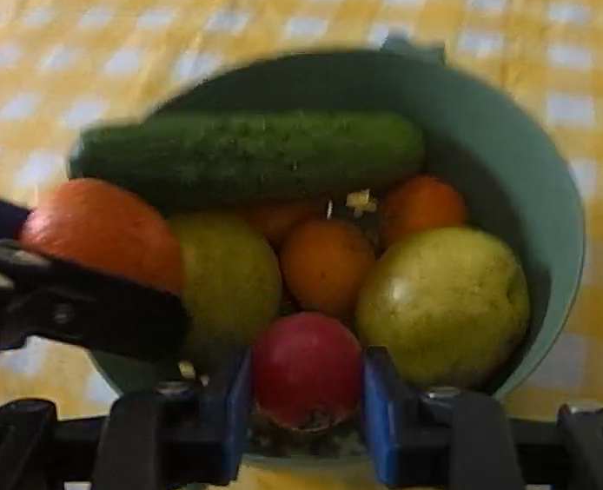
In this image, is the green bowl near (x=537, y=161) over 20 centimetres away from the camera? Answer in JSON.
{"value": true}

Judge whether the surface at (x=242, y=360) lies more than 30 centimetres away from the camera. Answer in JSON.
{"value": false}

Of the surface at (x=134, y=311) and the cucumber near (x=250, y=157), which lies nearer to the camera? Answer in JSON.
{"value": "surface at (x=134, y=311)"}

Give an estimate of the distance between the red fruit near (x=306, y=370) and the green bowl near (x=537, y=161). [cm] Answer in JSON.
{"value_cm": 16.0}

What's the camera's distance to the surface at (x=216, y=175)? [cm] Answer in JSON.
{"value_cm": 25.0}

